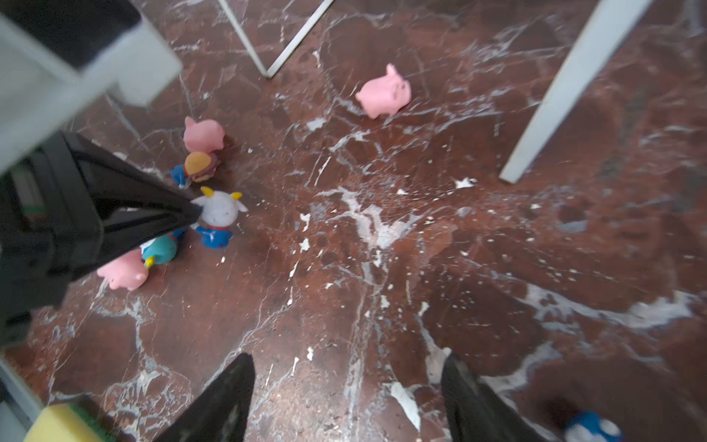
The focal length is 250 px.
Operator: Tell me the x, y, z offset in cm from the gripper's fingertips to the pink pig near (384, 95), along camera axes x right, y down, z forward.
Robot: (3.7, -15.8, 13.3)
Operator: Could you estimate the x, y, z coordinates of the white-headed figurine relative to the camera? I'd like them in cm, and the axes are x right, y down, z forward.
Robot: (-9.7, -1.2, 19.8)
